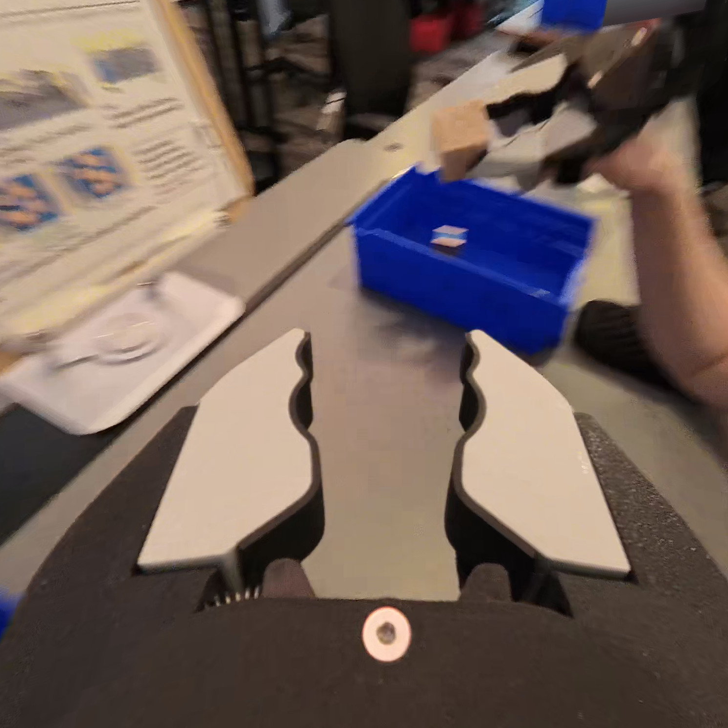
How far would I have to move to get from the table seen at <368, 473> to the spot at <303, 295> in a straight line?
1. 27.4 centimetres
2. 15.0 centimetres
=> 1
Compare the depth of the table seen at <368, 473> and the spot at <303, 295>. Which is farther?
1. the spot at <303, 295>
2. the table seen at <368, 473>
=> 1
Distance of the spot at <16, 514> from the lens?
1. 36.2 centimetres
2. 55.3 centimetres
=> 1
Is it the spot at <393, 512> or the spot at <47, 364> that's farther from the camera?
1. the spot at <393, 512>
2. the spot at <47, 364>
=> 2
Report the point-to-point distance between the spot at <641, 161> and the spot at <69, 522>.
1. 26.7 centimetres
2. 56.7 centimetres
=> 2
